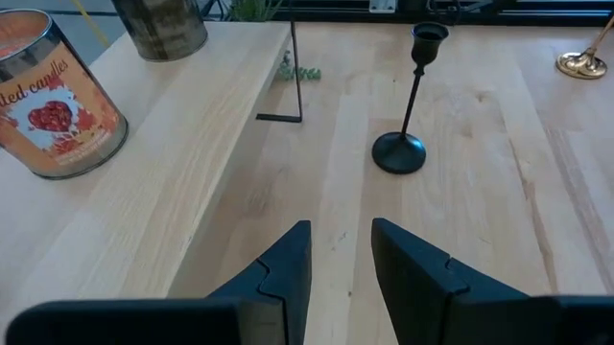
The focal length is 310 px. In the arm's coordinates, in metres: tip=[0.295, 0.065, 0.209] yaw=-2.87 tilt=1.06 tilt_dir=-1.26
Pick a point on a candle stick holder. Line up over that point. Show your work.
Candle stick holder: at (399, 151)
Spot straight below the gripper: below the image
Offset right in the image ≈ 0.091 m
Offset up in the image ≈ 0.228 m
Image right, in the arm's axes = (cos(yaw), sin(yaw)) = (cos(-2.87), sin(-2.87)) = (-0.963, -0.268)
Image up, in the arm's axes = (-sin(yaw), cos(yaw)) = (0.268, -0.963)
Move = offset right · image right + offset up · image up = 0.091 · (-0.963, -0.268) + 0.228 · (0.268, -0.963) = (-0.027, -0.244) m
Goal = tip + move = (0.295, 0.065) + (-0.027, -0.244) = (0.268, -0.179) m
Length of the move = √((-0.027)² + (-0.244)²) = 0.245 m
Lined up to begin with (within 0.02 m)? 0.245 ≥ 0.02, so no
